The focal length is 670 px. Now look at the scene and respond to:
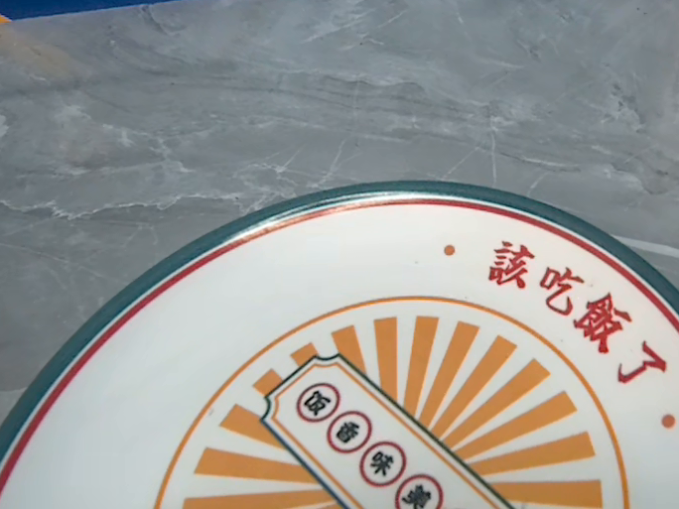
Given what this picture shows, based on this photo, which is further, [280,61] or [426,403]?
[280,61]

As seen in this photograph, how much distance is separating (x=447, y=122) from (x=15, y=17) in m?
0.290

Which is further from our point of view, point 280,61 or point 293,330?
point 280,61

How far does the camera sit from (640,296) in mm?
174

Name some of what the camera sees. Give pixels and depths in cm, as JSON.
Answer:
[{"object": "plate", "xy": [381, 504], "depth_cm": 16.3}]

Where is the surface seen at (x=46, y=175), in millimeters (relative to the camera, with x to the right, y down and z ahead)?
(-118, -32, 323)

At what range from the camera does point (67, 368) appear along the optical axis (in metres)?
0.195

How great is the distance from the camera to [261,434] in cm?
18.3

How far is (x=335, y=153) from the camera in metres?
0.305

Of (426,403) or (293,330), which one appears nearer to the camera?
(426,403)

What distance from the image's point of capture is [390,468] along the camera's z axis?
0.168 meters

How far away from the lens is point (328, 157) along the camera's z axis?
0.994ft

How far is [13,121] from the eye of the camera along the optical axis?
1.166 feet

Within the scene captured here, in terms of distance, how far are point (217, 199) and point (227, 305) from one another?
0.316 feet

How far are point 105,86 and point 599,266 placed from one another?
0.270 metres

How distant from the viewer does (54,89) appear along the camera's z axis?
36.9 cm

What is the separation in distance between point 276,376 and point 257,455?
0.072 ft

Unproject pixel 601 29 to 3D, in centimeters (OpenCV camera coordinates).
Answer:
(14.3, -11.6, 34.1)
